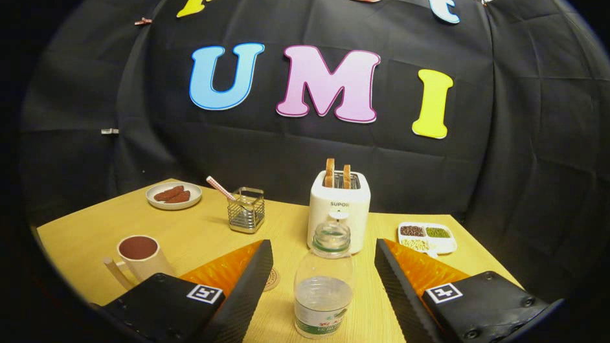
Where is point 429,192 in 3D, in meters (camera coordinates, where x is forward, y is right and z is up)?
(0.709, 0.469, -0.101)

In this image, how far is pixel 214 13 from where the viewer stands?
2.128 feet

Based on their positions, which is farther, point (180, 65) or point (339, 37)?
point (180, 65)

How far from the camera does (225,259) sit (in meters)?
0.12

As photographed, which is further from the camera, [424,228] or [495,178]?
[495,178]

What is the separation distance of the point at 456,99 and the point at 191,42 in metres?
1.18

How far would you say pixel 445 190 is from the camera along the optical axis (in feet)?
2.30

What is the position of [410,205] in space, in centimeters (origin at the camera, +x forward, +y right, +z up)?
(72.6, 39.4, -15.5)

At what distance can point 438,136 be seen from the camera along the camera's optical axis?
2.156 feet

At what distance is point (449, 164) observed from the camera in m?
0.68

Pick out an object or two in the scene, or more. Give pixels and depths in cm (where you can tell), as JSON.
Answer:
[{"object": "plate", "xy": [173, 195], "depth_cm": 61.3}, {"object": "round coaster", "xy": [271, 279]}, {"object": "wire holder", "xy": [247, 210]}, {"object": "white toaster", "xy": [339, 203], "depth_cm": 37.9}, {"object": "bottle", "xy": [324, 284], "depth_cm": 14.6}, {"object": "cup", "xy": [140, 256]}]

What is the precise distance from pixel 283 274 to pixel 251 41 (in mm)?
870

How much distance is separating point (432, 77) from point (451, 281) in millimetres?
812

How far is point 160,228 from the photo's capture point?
44.0cm

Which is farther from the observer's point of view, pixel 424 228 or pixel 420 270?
pixel 424 228

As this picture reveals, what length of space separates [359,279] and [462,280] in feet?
1.02

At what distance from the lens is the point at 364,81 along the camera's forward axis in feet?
2.10

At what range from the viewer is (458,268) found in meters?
0.32
